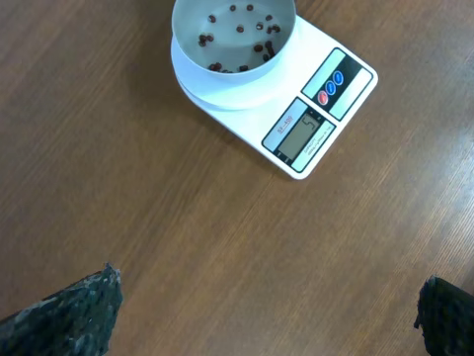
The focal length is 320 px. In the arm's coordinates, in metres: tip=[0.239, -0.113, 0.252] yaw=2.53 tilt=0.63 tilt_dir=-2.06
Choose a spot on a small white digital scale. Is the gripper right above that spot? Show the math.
Small white digital scale: at (288, 112)
Where the gripper would land: (294, 248)
Offset right in the picture ~ -0.006 m
Offset up in the picture ~ 0.148 m
Picture right, in the arm's axes = (cos(yaw), sin(yaw)) = (cos(2.53), sin(2.53)) = (-0.819, 0.574)
Picture up, in the arm's axes = (-sin(yaw), cos(yaw)) = (-0.574, -0.819)
Move = offset right * picture right + offset up * picture up = -0.006 * (-0.819, 0.574) + 0.148 * (-0.574, -0.819) = (-0.080, -0.125) m
Target = tip + move = (0.239, -0.113) + (-0.080, -0.125) = (0.159, -0.238) m
Length of the move = sqrt((-0.080)**2 + (-0.125)**2) = 0.148 m
Lined up (within 0.02 m)? 0.148 >= 0.02, so no
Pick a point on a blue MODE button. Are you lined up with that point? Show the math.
Blue MODE button: at (339, 78)
Where the gripper would land: (294, 248)
Offset right in the picture ~ 0.050 m
Offset up in the picture ~ 0.188 m
Picture right, in the arm's axes = (cos(yaw), sin(yaw)) = (cos(2.53), sin(2.53)) = (-0.819, 0.574)
Picture up, in the arm's axes = (-sin(yaw), cos(yaw)) = (-0.574, -0.819)
Move = offset right * picture right + offset up * picture up = 0.050 * (-0.819, 0.574) + 0.188 * (-0.574, -0.819) = (-0.149, -0.125) m
Target = tip + move = (0.239, -0.113) + (-0.149, -0.125) = (0.090, -0.238) m
Length of the move = sqrt((-0.149)**2 + (-0.125)**2) = 0.194 m
Lined up (within 0.02 m)? 0.194 >= 0.02, so no
